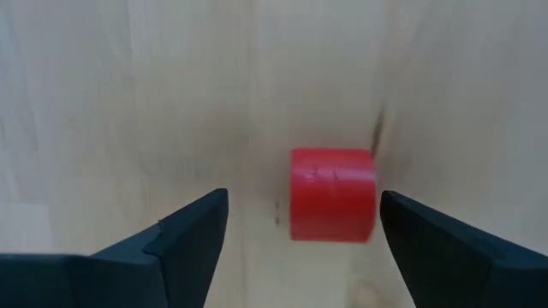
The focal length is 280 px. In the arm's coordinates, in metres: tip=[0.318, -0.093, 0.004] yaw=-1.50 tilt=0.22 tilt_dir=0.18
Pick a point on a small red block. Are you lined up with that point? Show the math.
Small red block: at (332, 196)
Where the gripper would land: (302, 205)
Error right in the image ≈ 0.010 m
Error up in the image ≈ 0.005 m
Image right, in the arm's axes = (cos(yaw), sin(yaw)) = (cos(-1.50), sin(-1.50)) = (0.071, -0.997)
Image up, in the arm's axes = (-sin(yaw), cos(yaw)) = (0.997, 0.071)
Move = error right × image right + error up × image up = 0.010 × (0.071, -0.997) + 0.005 × (0.997, 0.071) = (0.006, -0.010) m
Target = tip + move = (0.318, -0.093) + (0.006, -0.010) = (0.324, -0.103) m
Length of the move = √(0.006² + (-0.010)²) = 0.012 m
Lined up (within 0.02 m)? 0.012 < 0.02, so yes
